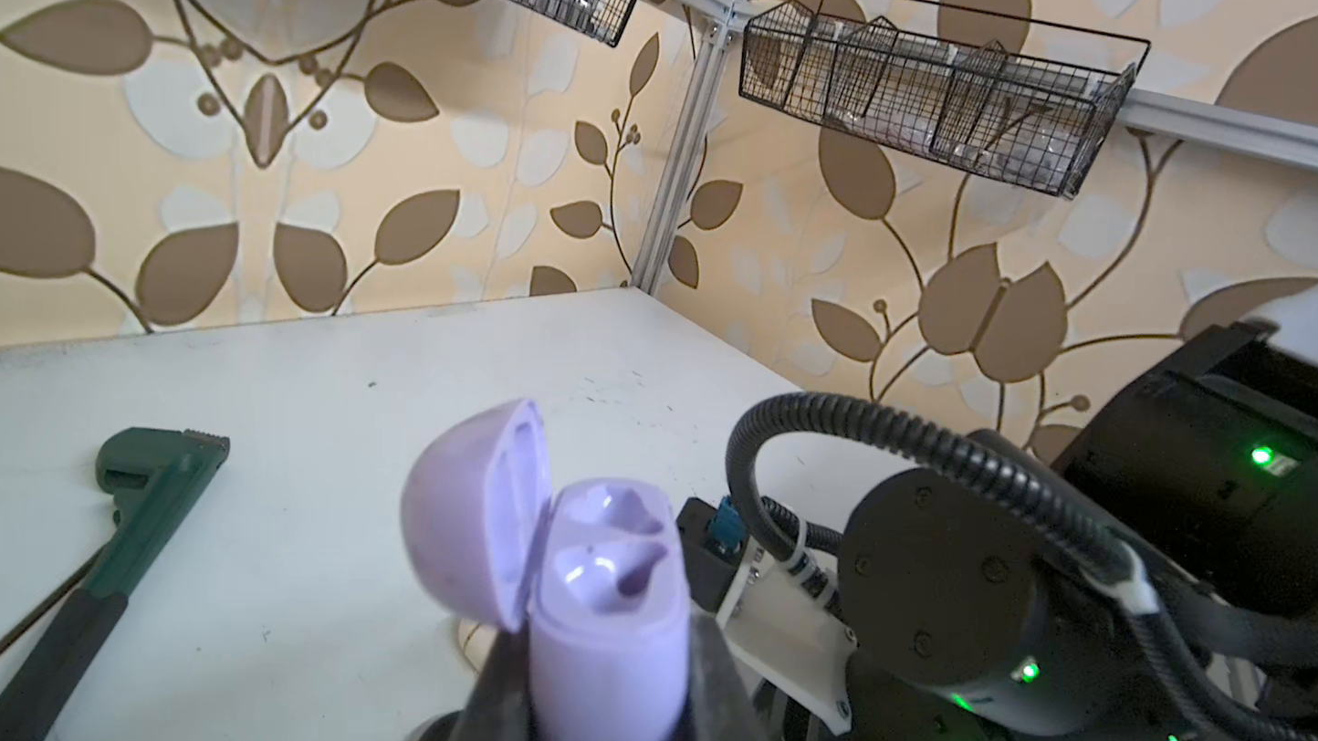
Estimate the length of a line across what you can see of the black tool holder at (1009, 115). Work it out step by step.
Actual size ≈ 42.5 cm
Opposite edges: (742, 51), (1113, 119)
Apparent size = √((1113 - 742)² + (119 - 51)²) = 377 px
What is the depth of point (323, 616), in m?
0.330
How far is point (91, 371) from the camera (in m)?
0.448
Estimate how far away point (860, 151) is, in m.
0.809
